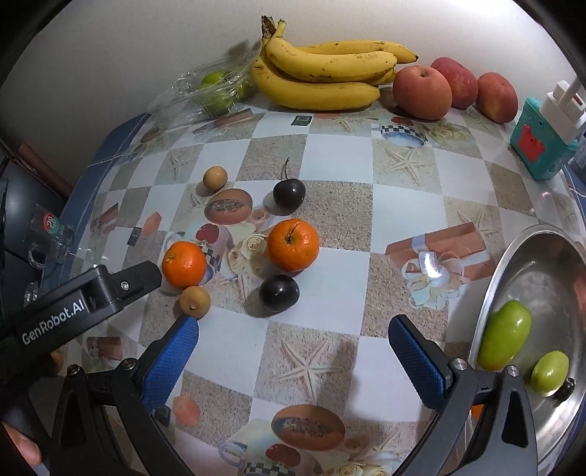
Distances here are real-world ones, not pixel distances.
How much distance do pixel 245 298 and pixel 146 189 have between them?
8.57 inches

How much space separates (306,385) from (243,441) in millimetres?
74

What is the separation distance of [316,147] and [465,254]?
17.0 cm

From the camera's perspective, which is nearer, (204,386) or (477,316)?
(477,316)

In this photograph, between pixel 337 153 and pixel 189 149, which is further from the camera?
pixel 189 149

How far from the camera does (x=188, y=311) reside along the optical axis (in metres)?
0.15

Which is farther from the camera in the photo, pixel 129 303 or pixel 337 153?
pixel 337 153

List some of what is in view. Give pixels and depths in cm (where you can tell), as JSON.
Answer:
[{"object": "steel bowl", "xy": [549, 256]}, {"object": "checked worktop", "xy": [330, 154], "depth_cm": 20.0}, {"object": "dark plum", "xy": [279, 293], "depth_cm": 14.3}]

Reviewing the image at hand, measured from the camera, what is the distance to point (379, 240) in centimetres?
16.3

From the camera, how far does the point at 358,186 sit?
0.18 meters

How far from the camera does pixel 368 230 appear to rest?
0.551 ft

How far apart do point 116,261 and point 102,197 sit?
167 mm

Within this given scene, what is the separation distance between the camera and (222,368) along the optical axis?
153 millimetres

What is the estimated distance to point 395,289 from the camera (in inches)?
5.85

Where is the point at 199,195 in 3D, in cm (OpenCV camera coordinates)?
(-10.0, -6.0, 22.2)

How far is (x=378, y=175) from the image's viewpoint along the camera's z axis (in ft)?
0.60

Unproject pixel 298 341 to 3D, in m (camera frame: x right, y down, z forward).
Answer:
(0.005, 0.064, 0.151)

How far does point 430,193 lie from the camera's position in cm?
16.6
